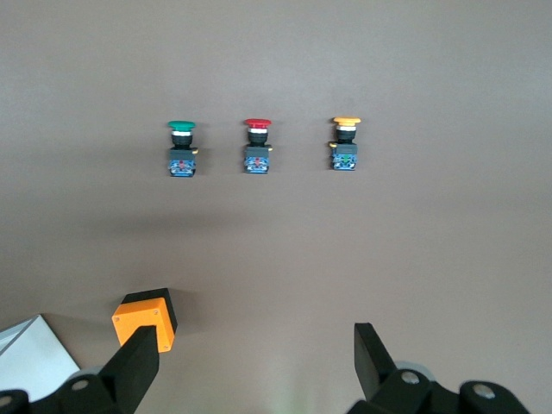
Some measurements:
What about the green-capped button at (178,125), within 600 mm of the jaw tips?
yes
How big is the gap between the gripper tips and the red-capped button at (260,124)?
That's about 35.4 cm.
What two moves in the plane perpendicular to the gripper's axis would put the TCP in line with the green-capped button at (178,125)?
The gripper should go 12.3 cm left and 13.9 cm up.
